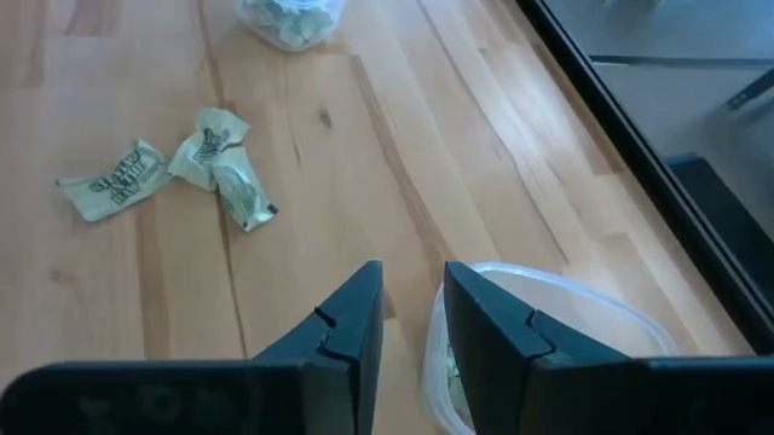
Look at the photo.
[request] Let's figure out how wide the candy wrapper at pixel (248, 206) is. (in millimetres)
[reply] Roughly 25 mm.
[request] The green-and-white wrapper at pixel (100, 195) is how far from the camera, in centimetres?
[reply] 21 cm or so.
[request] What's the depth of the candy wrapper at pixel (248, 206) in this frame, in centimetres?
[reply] 23 cm or so.
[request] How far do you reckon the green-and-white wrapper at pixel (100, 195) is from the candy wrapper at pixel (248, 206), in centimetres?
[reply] Around 8 cm.
